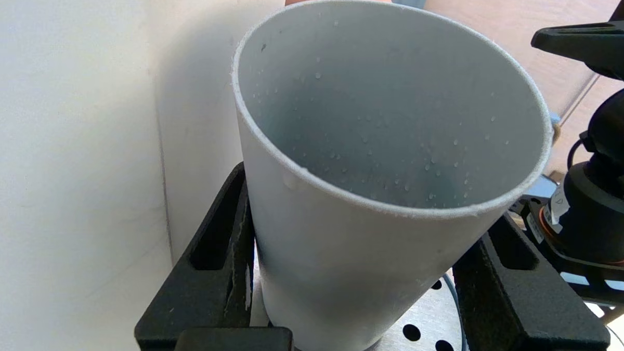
Query: Estimate the camera's range to the point at (305,183). Tell me briefly.
Result: Around 6.1 cm.
Query: I'm trying to tell which is farther from the camera, the point at (475,186) or the point at (313,102). Tell me briefly.
Result: The point at (313,102) is the more distant one.
Query: How far is it from the point at (475,186) over to the point at (336,61)? Tell me briefly.
Result: Somewhere around 5.9 cm.
Query: is the point at (155,252) behind the point at (502,130) depth-wise
Result: Yes
Query: Estimate depth: the point at (336,61). Tell me briefly.
Result: Somewhere near 11.2 cm.
Query: Quick one: depth of the point at (85,272)? Tell me briefly.
Result: It's roughly 9.4 cm from the lens.
